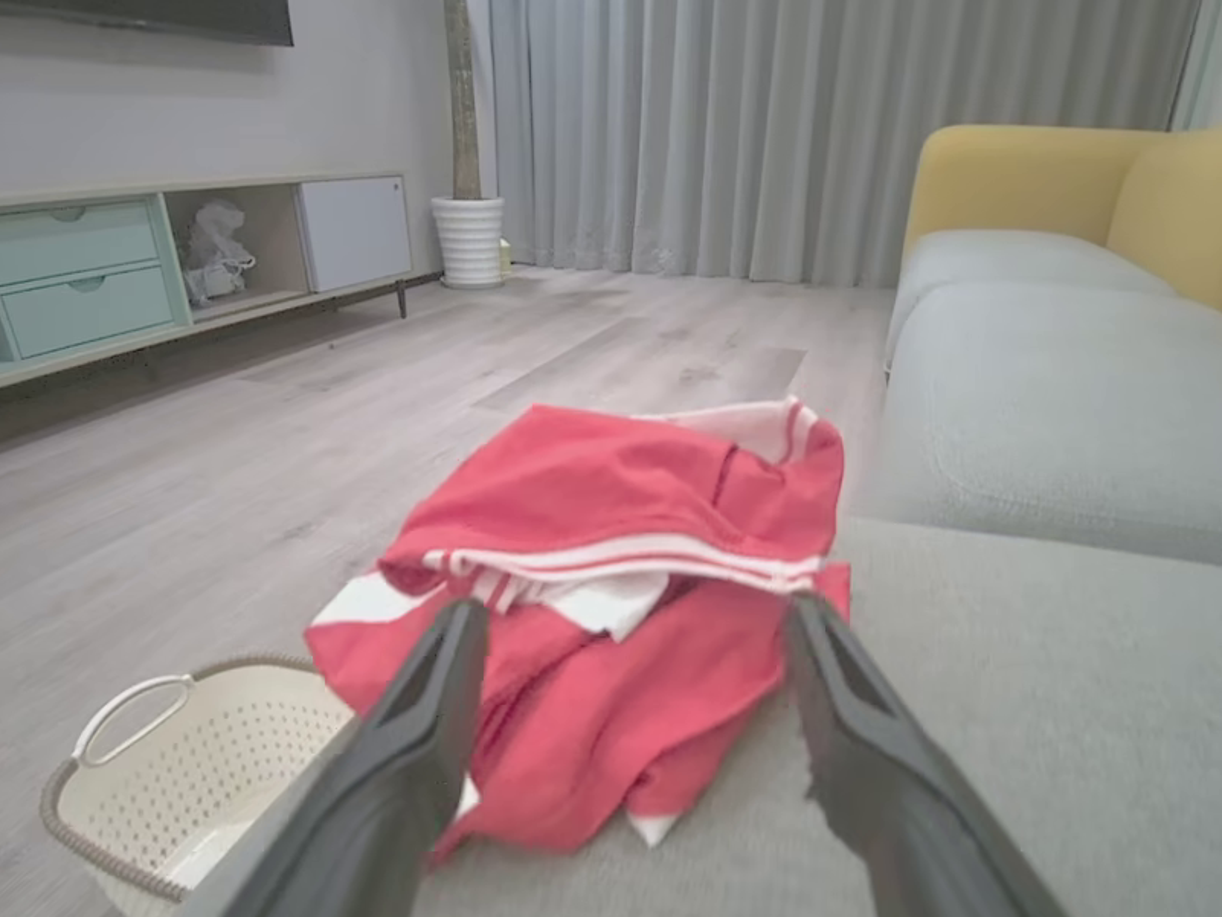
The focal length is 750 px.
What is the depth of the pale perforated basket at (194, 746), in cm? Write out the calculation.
Physical size ≈ 24.0 cm
Edge pixels: (87, 865), (277, 656)
Size in the image = sqrt((277 - 87)^2 + (865 - 656)^2) = 282 px
Depth = focal length * physical size / size in the image = 750 * 24.0 / 282 = 63.8 cm
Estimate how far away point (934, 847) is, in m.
0.067
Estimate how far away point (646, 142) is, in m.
3.626
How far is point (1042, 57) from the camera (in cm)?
297.6
